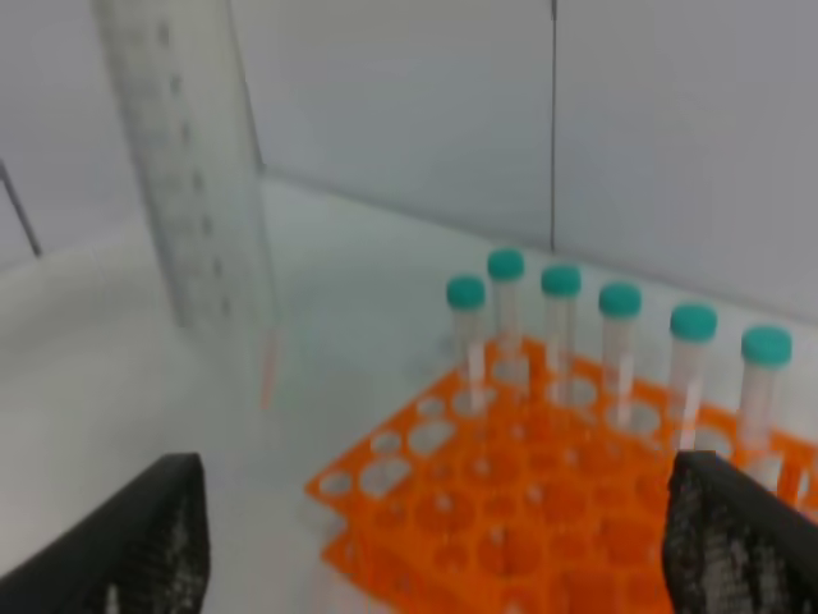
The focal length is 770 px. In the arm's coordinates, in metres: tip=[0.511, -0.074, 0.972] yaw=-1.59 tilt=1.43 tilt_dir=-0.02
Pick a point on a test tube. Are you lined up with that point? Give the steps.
Test tube: pixel (764, 344)
Where the gripper would land, going straight down: below the picture
Gap right in the picture ≈ 0.157 m
Gap up in the picture ≈ 0.209 m
Picture right, in the arm's axes = (cos(yaw), sin(yaw)) = (cos(-1.59), sin(-1.59)) = (-0.019, -1.000)
Picture up, in the arm's axes = (-sin(yaw), cos(yaw)) = (1.000, -0.019)
Move = gap right * picture right + gap up * picture up = 0.157 * (-0.019, -1.000) + 0.209 * (1.000, -0.019) = (0.206, -0.161) m
Goal = tip + move = (0.511, -0.074) + (0.206, -0.161) = (0.717, -0.235) m
Distance to move = sqrt(0.206^2 + (-0.161)^2) = 0.261 m
Lined up (within 0.02 m)? 0.261 >= 0.02, so no
